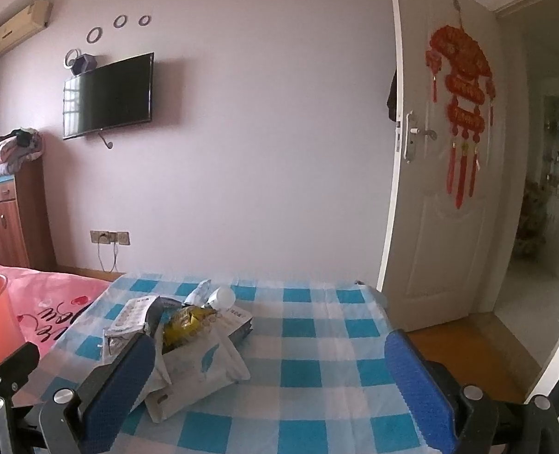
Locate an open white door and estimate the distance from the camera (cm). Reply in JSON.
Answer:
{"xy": [441, 190], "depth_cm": 113.0}

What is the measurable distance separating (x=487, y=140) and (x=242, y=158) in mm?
1306

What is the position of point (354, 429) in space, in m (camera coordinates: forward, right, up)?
(0.262, 0.090, -0.233)

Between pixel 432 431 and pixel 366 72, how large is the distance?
1.602 metres

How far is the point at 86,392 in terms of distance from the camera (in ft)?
0.187

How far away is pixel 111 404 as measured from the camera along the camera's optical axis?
6.1cm

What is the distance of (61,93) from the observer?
1.401 metres

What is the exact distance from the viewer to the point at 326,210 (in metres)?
1.548

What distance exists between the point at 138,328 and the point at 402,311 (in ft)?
4.201

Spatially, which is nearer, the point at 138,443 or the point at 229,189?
the point at 138,443

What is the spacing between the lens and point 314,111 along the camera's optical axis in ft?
4.611

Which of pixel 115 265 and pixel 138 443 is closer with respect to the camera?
pixel 138 443

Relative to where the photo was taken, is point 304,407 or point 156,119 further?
point 156,119

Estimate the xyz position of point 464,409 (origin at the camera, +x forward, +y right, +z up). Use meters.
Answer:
(0.053, 0.052, -0.048)

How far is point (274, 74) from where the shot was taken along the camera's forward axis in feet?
4.459

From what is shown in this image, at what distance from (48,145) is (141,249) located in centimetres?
111.1

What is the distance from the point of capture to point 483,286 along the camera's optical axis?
1.420 metres

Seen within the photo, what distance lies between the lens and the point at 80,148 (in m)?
1.512
